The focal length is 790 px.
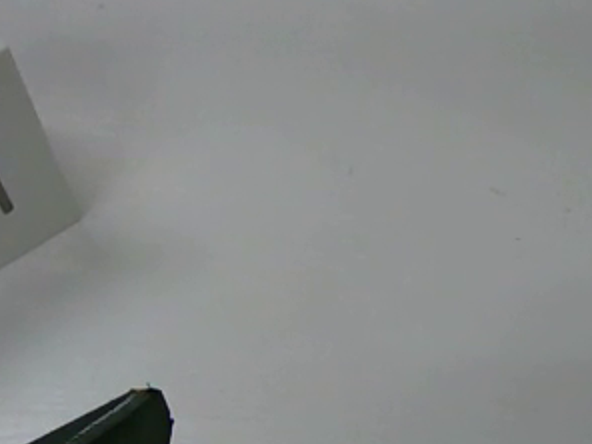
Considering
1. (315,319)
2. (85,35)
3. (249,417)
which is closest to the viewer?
(249,417)

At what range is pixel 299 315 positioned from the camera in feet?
1.40

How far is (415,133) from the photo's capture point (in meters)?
0.50

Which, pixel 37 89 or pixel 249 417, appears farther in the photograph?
pixel 37 89

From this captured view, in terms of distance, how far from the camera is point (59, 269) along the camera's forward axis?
44.7 centimetres

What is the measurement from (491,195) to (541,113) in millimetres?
80

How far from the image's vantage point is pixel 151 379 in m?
0.41

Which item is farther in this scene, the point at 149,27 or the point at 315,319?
the point at 149,27

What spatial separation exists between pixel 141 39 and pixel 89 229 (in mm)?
154

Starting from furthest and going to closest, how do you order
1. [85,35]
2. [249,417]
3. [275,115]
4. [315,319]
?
[85,35], [275,115], [315,319], [249,417]

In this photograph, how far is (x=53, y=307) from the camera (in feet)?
1.42

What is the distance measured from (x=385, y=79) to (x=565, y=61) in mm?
129

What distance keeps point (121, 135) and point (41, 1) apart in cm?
13.6

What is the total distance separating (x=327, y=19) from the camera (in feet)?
1.85

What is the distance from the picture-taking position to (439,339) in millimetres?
416

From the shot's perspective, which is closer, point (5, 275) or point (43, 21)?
point (5, 275)

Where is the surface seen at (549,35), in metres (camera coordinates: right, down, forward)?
(0.180, -0.133, 0.556)

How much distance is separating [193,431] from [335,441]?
70 millimetres

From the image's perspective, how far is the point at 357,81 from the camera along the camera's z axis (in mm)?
529

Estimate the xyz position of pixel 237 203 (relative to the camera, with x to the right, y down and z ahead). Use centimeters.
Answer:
(-3.3, -1.0, 47.1)

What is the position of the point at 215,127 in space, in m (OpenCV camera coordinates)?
(-0.048, -0.058, 0.506)

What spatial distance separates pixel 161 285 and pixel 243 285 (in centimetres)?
4.4

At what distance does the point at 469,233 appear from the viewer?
0.46 metres
